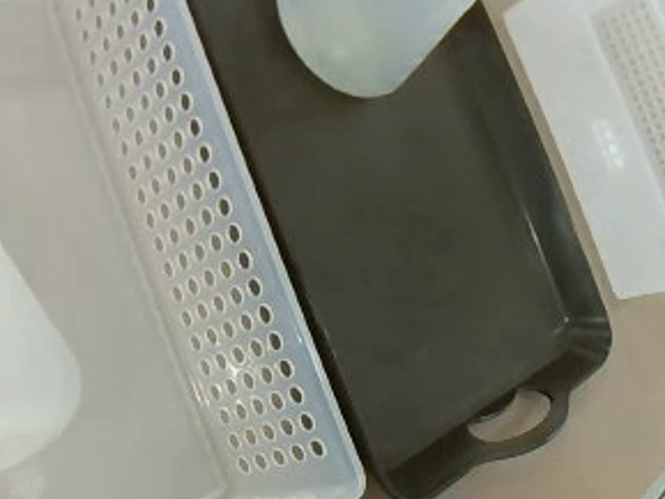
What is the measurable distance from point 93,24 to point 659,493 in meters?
0.832

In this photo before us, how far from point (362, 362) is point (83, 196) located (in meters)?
0.177

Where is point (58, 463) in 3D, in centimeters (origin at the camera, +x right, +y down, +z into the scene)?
(-11.3, 8.6, 32.3)

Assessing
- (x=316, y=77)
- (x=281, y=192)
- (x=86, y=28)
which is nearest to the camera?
(x=86, y=28)

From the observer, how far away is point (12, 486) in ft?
1.006

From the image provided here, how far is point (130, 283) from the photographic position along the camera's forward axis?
37.2cm

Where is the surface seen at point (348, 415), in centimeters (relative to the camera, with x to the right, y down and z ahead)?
(0.8, 8.4, 41.7)

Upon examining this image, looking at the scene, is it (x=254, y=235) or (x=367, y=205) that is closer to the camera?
(x=254, y=235)

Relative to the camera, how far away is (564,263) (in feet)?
2.007

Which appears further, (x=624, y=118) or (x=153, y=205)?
(x=624, y=118)

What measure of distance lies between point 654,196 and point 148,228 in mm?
445

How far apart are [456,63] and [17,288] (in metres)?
0.422

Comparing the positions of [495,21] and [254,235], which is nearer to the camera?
[254,235]

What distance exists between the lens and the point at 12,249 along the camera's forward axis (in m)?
0.337

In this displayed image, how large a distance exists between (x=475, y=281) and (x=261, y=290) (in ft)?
0.775

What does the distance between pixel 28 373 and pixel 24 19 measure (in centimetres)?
20.1

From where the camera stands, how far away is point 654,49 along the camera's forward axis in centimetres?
79.2

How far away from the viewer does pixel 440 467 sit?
0.447m

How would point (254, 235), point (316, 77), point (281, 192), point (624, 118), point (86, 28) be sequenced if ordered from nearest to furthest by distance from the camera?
point (254, 235)
point (86, 28)
point (281, 192)
point (316, 77)
point (624, 118)

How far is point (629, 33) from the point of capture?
2.631 feet

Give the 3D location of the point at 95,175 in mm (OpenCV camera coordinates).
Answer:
(-109, -35, 375)

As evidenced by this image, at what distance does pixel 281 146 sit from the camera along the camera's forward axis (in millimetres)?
461

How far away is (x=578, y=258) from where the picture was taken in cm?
60.9
